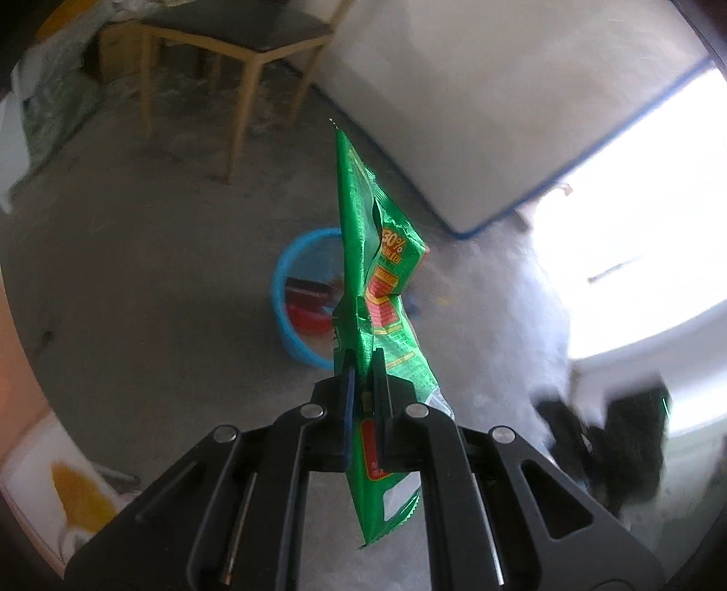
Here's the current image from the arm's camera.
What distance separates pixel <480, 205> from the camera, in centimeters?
Roughly 86 centimetres.
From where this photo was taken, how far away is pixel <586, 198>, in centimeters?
The camera is 204 centimetres from pixel <586, 198>.
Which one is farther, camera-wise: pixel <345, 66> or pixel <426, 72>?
Pixel <345, 66> is further away.
